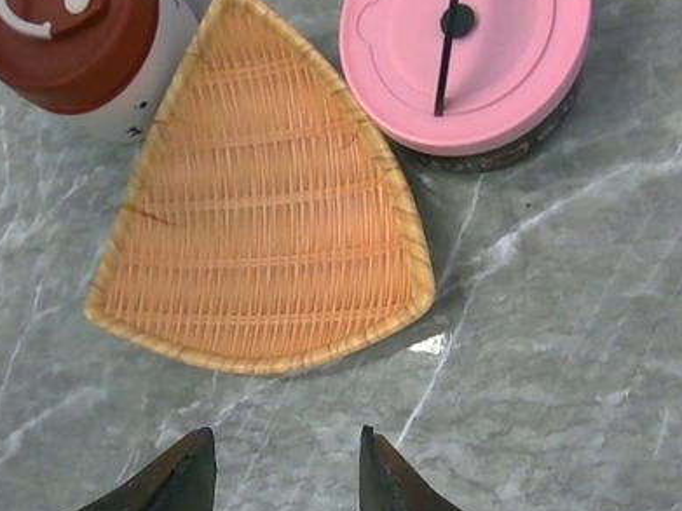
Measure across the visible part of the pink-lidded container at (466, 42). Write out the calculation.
Real size ≈ 11.8 cm
Edge pixels: (342, 57), (583, 57)
Size in the image = 583 - 342 = 241 px
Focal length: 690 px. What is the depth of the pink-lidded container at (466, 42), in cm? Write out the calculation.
Depth = focal length × real size / size in the image = 690 × 11.8 / 241 = 33.8 cm
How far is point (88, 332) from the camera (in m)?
0.503
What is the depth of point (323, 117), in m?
0.416
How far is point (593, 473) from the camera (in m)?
0.373
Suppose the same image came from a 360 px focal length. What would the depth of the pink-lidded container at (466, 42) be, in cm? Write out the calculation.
Depth = focal length × real size / size in the image = 360 × 11.8 / 241 = 17.6 cm
